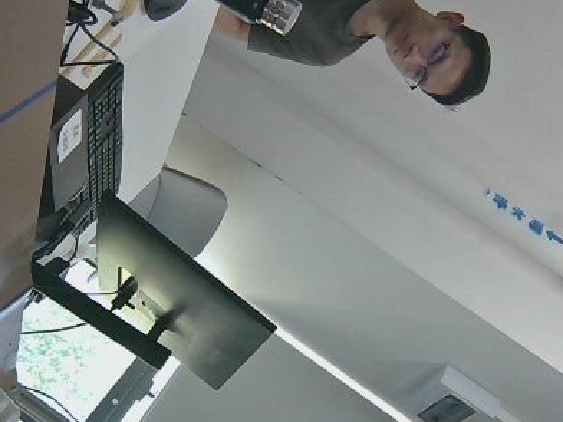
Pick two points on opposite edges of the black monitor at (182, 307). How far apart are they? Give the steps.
Actual size ≈ 31.7 cm
Edges: (96, 237), (246, 359)
Size in pixels = √((246 - 96)² + (359 - 237)²) = 193 px
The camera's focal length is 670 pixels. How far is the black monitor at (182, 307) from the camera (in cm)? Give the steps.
Distance = focal length × actual size / size in pixels = 670 × 31.7 / 193 = 110.0 cm
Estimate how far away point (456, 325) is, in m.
2.38
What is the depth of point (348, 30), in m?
1.68
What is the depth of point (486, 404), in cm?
250.0
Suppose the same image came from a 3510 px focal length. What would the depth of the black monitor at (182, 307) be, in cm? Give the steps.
Distance = focal length × actual size / size in pixels = 3510 × 31.7 / 193 = 576.5 cm
